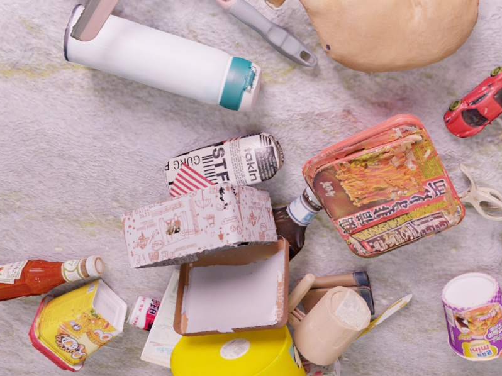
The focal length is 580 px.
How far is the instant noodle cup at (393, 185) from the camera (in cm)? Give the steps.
Opposite edges: (327, 215), (442, 161)
Actual span across the view ~ 16.6 cm
Apparent span = sqrt((442 - 327)**2 + (215 - 161)**2) = 127 px
Distance from the camera = focal length * actual span / apparent span = 580 * 16.6 / 127 = 75.8 cm
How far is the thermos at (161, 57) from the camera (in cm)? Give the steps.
Opposite edges: (65, 31), (257, 93)
Actual span across the view ~ 23.9 cm
Apparent span = sqrt((257 - 65)**2 + (93 - 31)**2) = 202 px
Distance from the camera = focal length * actual span / apparent span = 580 * 23.9 / 202 = 68.6 cm
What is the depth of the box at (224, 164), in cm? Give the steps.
Opposite edges: (166, 176), (282, 153)
Actual span across the view ~ 16.1 cm
Apparent span = sqrt((282 - 166)**2 + (176 - 153)**2) = 118 px
Distance from the camera = focal length * actual span / apparent span = 580 * 16.1 / 118 = 79.1 cm
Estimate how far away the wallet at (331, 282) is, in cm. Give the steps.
Opposite edges: (301, 301), (373, 303)
Actual span across the view ~ 11.7 cm
Apparent span = sqrt((373 - 301)**2 + (303 - 301)**2) = 72 px
Distance from the camera = focal length * actual span / apparent span = 580 * 11.7 / 72 = 94.2 cm
